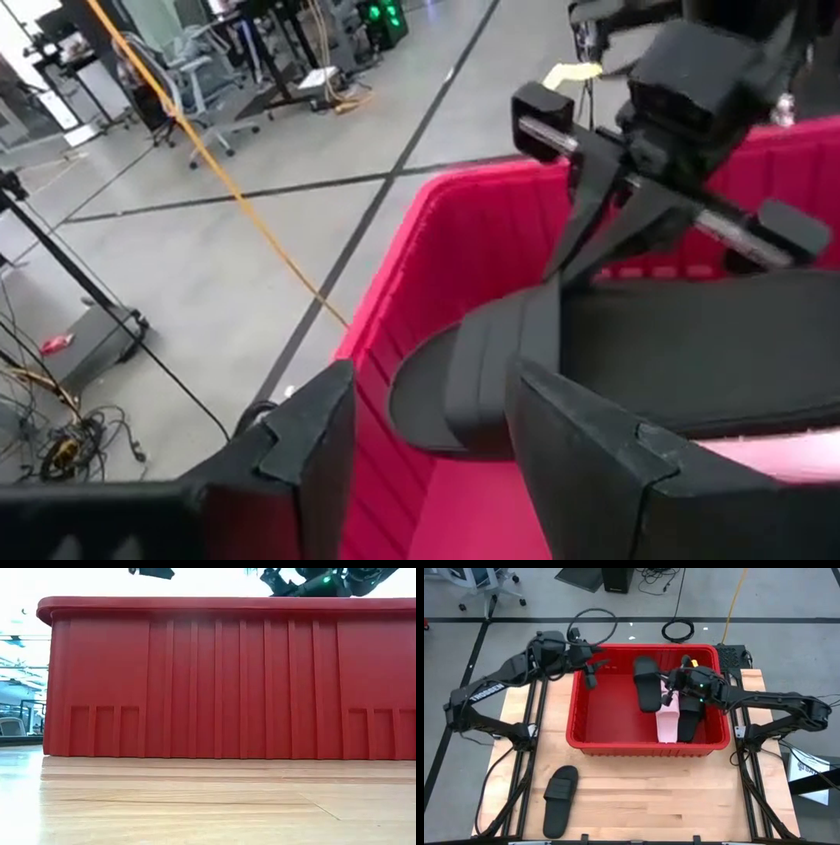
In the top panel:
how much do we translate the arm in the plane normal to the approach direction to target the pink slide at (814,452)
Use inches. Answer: Right 11.7 inches, down 7.0 inches
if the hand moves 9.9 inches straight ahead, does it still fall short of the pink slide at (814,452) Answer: No
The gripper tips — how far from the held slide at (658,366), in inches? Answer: 7.5 inches
